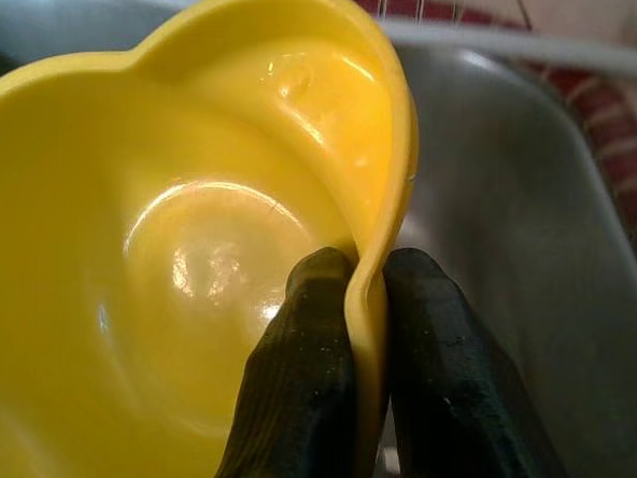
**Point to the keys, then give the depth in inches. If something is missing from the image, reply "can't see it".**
can't see it

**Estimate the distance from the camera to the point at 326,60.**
3.2 inches.

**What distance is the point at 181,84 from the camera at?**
3.6 inches.

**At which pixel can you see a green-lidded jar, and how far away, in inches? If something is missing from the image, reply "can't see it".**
can't see it

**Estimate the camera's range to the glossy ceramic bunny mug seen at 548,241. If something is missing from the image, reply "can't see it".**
can't see it

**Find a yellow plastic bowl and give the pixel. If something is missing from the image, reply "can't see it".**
177,263

